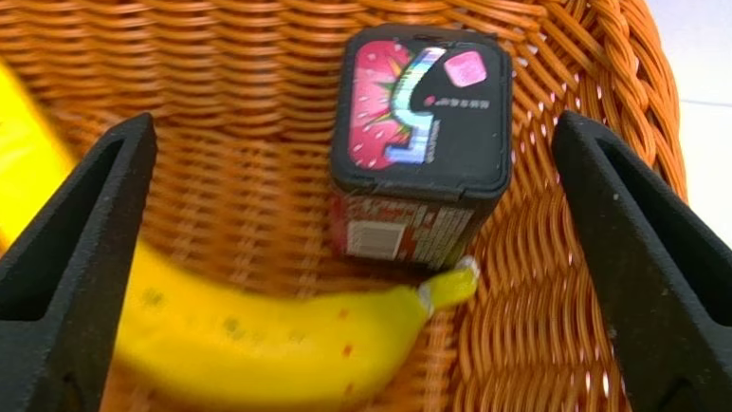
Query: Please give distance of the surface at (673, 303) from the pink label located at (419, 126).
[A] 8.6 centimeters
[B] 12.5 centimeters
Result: A
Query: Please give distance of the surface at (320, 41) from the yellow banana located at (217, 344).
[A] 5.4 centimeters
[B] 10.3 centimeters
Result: B
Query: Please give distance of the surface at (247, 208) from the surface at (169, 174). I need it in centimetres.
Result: 3.3 centimeters
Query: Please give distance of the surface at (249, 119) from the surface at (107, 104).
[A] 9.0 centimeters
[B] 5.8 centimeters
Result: B
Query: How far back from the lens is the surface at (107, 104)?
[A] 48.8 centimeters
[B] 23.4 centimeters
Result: B
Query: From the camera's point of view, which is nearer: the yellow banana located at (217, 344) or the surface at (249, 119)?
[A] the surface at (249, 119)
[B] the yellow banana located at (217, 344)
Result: B
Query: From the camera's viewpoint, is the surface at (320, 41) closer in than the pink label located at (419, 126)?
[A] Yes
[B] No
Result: B
